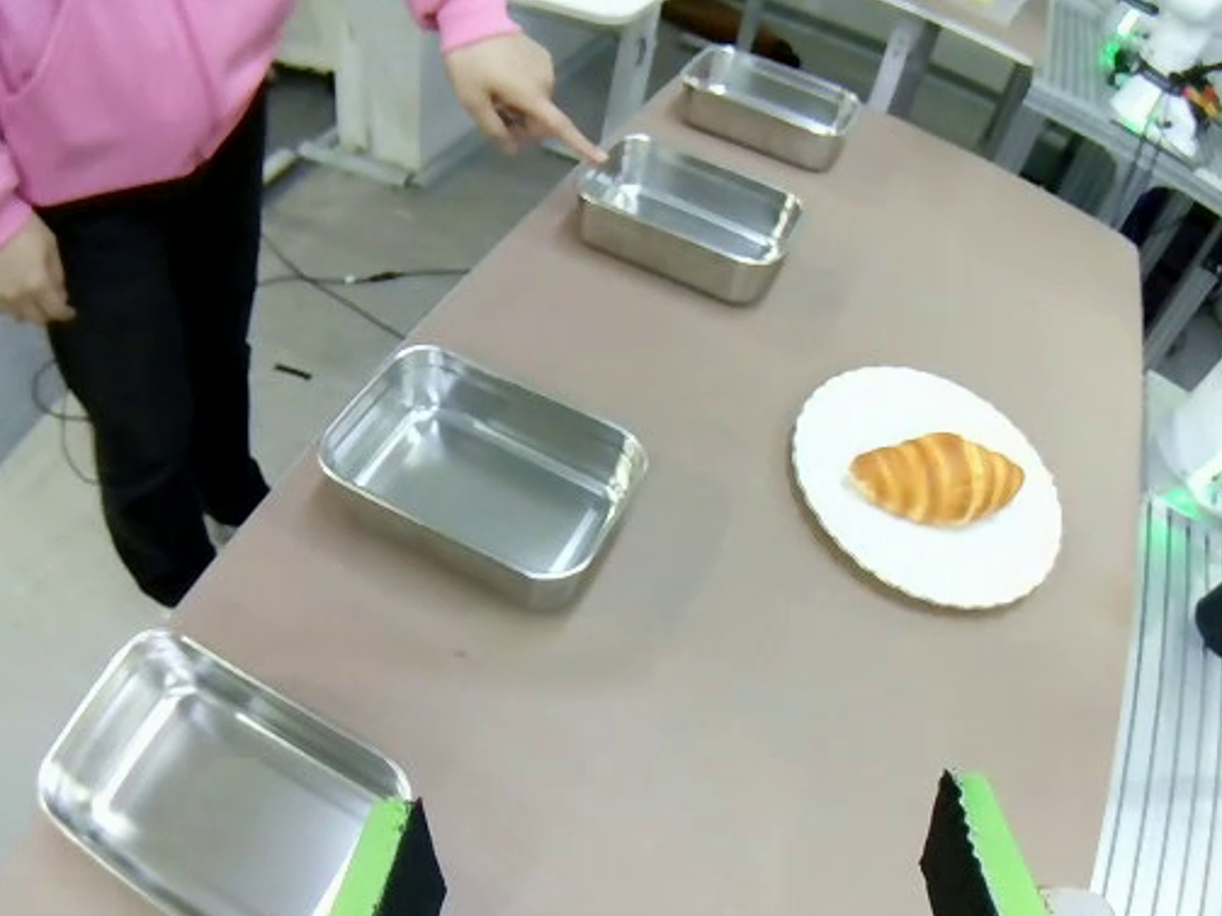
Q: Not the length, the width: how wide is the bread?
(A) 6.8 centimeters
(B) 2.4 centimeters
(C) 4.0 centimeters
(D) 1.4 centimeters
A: (A) 6.8 centimeters
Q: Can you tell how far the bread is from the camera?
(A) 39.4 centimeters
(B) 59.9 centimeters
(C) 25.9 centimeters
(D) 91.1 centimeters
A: (B) 59.9 centimeters
